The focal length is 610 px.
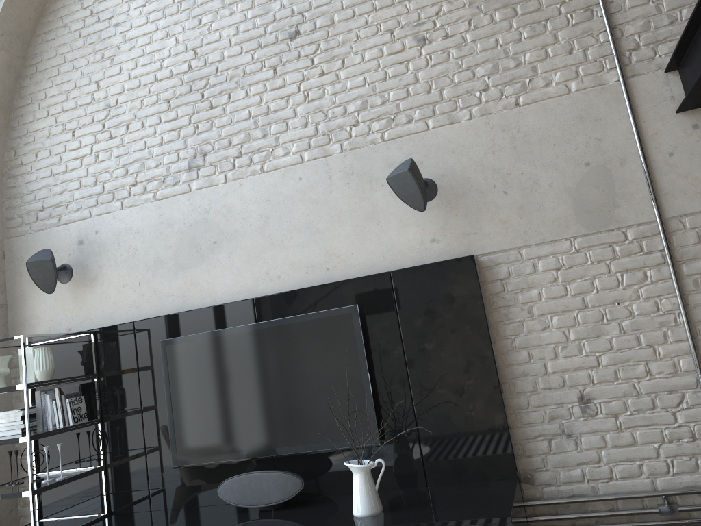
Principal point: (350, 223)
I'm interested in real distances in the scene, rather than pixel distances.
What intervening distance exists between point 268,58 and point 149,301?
70.7 inches

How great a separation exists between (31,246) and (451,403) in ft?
10.5

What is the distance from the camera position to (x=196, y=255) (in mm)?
3971

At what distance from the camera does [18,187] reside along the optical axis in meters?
4.54

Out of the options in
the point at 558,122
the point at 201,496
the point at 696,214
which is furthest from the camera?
the point at 201,496

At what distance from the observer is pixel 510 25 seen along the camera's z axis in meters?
3.52

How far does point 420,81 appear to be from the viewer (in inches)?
144

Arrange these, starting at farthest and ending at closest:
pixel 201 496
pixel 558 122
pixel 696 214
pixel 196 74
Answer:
pixel 196 74
pixel 201 496
pixel 558 122
pixel 696 214

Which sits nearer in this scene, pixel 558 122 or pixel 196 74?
pixel 558 122

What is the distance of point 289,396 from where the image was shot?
137 inches

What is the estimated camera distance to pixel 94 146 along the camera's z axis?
436cm

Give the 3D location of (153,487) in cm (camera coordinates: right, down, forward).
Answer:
(-122, 163, 374)

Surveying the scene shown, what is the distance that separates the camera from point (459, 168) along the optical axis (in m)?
3.50

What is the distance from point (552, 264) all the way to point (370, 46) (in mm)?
1718

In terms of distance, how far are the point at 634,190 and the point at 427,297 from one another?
1.23 m

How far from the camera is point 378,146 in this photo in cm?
367

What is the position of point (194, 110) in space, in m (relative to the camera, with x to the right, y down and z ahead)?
(-1.06, -0.77, 4.14)

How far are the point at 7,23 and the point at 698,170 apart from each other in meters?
4.69

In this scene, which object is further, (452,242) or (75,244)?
(75,244)

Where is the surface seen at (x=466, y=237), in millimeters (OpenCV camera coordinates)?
(658, 78, 3437)

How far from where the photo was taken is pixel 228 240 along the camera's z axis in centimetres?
391

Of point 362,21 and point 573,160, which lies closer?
point 573,160

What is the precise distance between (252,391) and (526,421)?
1.55 meters
